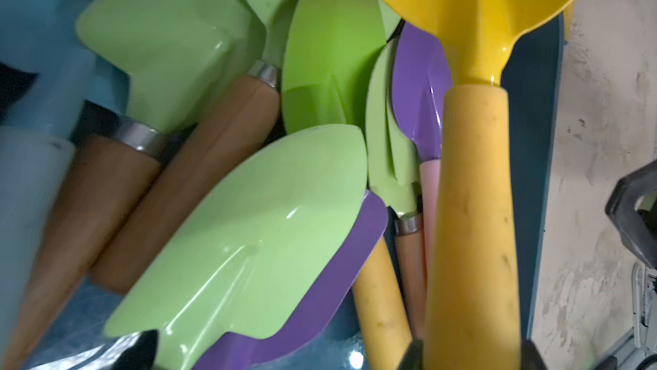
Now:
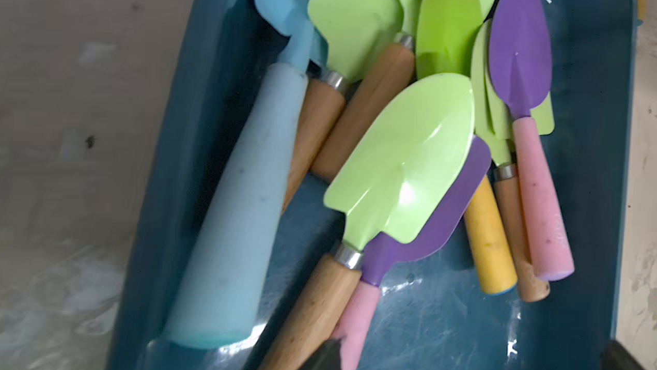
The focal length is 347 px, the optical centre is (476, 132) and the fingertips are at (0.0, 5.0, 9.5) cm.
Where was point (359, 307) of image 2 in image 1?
out of view
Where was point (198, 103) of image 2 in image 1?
out of view
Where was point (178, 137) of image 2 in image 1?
out of view
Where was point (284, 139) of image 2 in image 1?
[9, 256]
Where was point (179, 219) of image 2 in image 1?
out of view
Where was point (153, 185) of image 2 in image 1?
out of view
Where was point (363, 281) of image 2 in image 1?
out of view
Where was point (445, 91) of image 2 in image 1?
[321, 149]
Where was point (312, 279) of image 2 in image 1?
out of view
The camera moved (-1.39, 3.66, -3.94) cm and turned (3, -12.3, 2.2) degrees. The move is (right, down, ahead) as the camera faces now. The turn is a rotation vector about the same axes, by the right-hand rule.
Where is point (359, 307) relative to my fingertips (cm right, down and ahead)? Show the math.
Match in image 1: out of view, so can't triangulate
Estimated depth ≈ 18.7 cm
Right of the camera ≈ -6.3 cm
Down from the camera ≈ 8.9 cm
From the fingertips = (right, down, depth) - fingertips = (-6.3, 8.9, 18.7) - (0.0, 5.0, 9.5) = (-6.3, 3.9, 9.2) cm
If I closed now, would that point be between the fingertips? no
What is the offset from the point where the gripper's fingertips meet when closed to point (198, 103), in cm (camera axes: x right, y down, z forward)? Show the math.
Match in image 1: out of view, so can't triangulate
Estimated depth ≈ 10.8 cm
Right of the camera = (x - centre x) × depth / focal length = (198 - 476) × 10.8 / 347 = -8.7 cm
Down from the camera = (y - centre y) × depth / focal length = (103 - 132) × 10.8 / 347 = -0.9 cm
From the fingertips = (right, down, depth) - fingertips = (-8.7, -0.9, 10.8) - (0.0, 5.0, 9.5) = (-8.7, -5.9, 1.3) cm
If I closed now, would that point be between the fingertips? no
